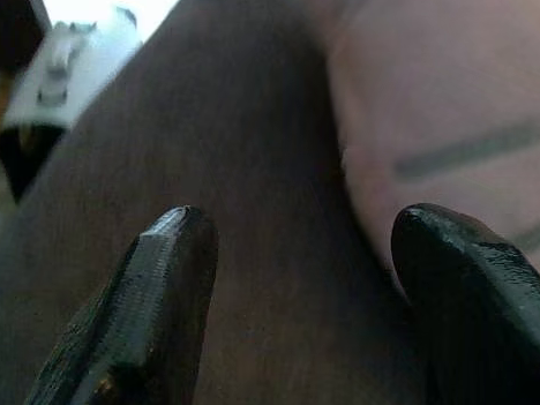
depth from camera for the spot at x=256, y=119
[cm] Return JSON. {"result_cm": 28.6}
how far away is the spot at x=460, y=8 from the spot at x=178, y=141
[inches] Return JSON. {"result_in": 6.4}
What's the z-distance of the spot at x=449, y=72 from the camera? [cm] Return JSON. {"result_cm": 21.6}
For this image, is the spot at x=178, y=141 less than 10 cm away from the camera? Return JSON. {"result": false}
